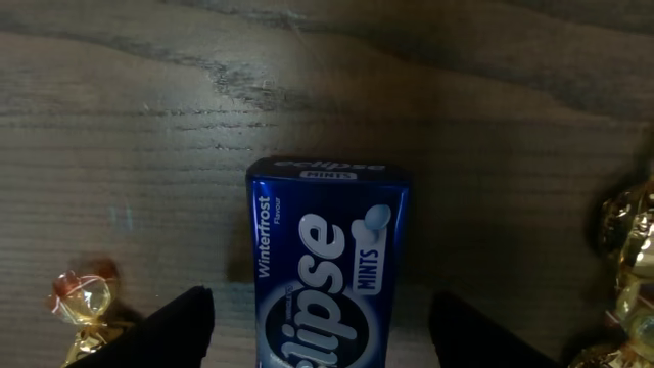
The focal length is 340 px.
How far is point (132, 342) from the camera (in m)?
0.064
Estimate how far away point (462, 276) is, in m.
0.104
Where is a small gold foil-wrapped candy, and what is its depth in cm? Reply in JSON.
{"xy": [83, 301], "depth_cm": 10.3}
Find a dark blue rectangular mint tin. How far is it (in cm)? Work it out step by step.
Pixel: (327, 255)
Edges: (254, 262), (396, 262)
Apparent size = 396 − 254 = 142 px
True size ≈ 3.3 cm
Depth = focal length × true size / apparent size = 340 × 3.3 / 142 = 7.9 cm
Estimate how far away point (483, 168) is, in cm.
9.6
